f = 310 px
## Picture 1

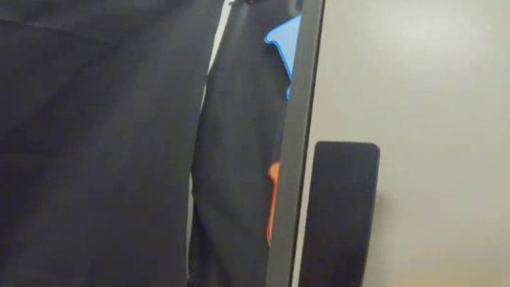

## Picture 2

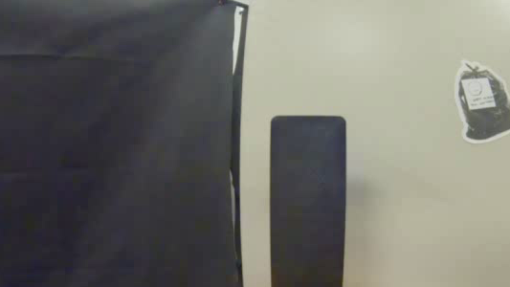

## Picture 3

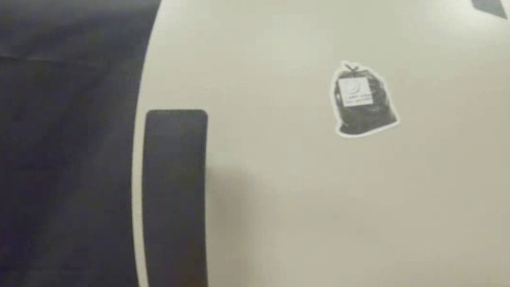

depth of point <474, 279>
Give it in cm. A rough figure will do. 15cm
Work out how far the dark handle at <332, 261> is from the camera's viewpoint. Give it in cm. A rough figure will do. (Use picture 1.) 13cm
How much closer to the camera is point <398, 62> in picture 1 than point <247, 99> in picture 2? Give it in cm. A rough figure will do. 3cm
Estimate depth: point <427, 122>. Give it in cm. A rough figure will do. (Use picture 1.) 15cm
